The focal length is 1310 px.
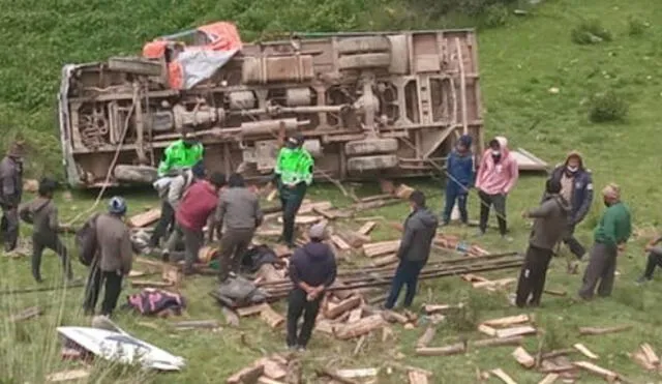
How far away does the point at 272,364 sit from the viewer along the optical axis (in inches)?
587

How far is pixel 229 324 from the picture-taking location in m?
16.5

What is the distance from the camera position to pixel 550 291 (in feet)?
59.2

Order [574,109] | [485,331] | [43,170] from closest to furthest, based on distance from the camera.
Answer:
[485,331]
[43,170]
[574,109]

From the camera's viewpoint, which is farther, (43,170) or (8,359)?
(43,170)

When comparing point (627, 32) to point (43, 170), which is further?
point (627, 32)

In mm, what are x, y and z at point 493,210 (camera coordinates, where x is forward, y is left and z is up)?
(21078, -2618, -299)

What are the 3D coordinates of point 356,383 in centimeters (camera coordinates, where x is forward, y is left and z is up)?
(1464, -28, -214)

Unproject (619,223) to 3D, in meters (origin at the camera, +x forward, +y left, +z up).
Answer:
(17.17, -3.77, -0.41)

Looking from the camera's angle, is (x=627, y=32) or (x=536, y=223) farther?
(x=627, y=32)

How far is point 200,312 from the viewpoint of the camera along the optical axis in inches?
669

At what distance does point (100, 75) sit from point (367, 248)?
626 cm

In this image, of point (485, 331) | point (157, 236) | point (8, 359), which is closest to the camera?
point (8, 359)

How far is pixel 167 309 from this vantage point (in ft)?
54.8

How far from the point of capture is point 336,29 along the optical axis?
33.7 meters

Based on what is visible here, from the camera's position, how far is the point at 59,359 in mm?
13562

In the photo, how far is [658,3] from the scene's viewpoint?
1443 inches

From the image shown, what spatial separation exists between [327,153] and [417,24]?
11.3 metres

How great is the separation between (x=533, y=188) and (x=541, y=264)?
6.75 meters

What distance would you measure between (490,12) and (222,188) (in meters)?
18.6

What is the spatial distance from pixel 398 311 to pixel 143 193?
24.9ft

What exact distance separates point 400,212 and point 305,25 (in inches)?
495

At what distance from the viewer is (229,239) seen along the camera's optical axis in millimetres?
17500
